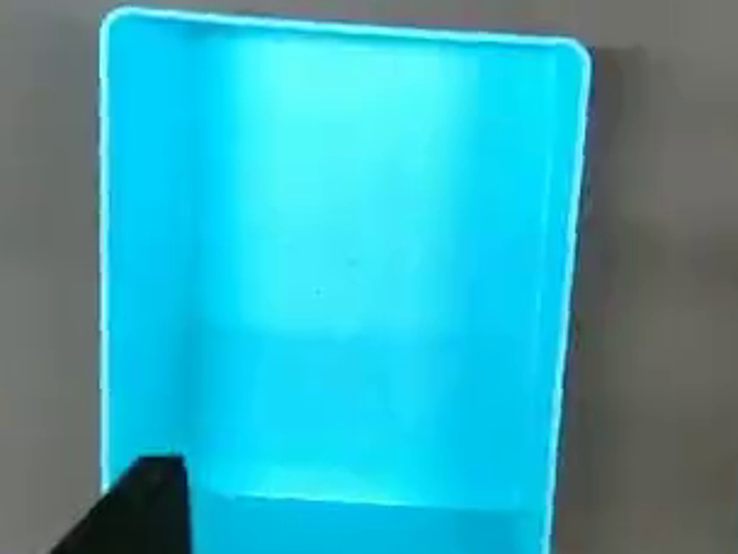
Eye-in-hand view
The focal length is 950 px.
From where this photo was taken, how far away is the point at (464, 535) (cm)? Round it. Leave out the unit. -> 60
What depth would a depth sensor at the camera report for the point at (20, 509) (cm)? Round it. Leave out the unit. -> 67
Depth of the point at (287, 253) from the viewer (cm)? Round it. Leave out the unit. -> 60
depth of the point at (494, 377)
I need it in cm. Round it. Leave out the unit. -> 60
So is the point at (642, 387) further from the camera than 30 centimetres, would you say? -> yes
